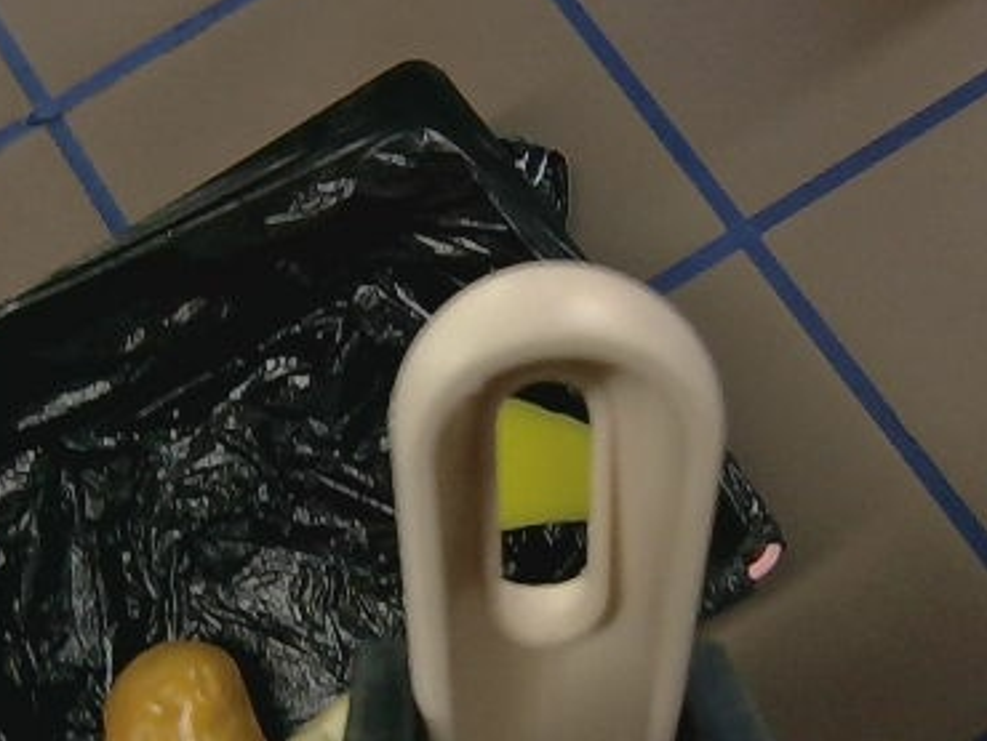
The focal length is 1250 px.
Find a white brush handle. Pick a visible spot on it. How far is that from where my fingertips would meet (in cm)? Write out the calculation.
Where the fingertips would meet: at (545, 702), depth ≈ 15.9 cm
White brush handle: at (545, 683), depth ≈ 14.5 cm
Ahead = object depth - fingertip depth = 14.5 - 15.9 = -1.4 cm
Right of the fingertips ≈ -0.1 cm
Down from the fingertips ≈ -0.6 cm
Straight-line distance = √(ahead² + right² + down²) = √((-1.4)² + (-0.1)² + (-0.6)²) = 1.5 cm
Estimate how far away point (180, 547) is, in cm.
53.7
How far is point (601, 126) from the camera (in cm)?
57.9
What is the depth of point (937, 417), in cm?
53.6
